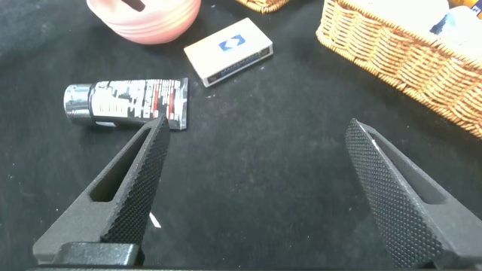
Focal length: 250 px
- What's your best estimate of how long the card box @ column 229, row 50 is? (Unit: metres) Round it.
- 0.10 metres.
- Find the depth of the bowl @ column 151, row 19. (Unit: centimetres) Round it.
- 28 centimetres.
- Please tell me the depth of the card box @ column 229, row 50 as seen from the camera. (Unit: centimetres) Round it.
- 30 centimetres.
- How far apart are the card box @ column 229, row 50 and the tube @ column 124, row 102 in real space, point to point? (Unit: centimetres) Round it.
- 14 centimetres.
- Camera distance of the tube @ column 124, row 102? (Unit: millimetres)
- 267 millimetres.
